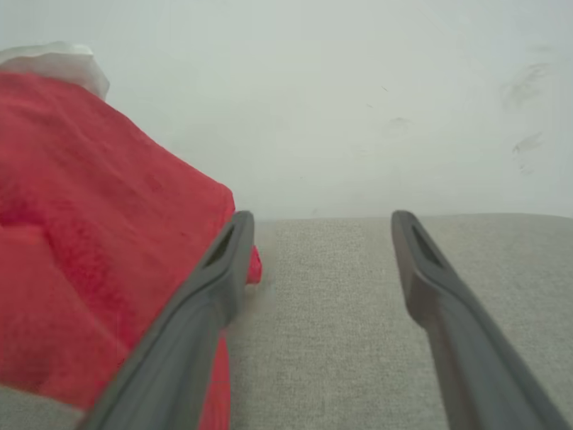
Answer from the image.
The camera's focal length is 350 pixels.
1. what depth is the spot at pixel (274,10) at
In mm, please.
480 millimetres
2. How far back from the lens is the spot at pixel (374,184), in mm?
584 millimetres
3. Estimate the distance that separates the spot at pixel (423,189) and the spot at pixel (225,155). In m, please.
0.345 metres
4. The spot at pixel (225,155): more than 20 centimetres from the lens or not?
yes
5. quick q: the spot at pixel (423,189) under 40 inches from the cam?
yes
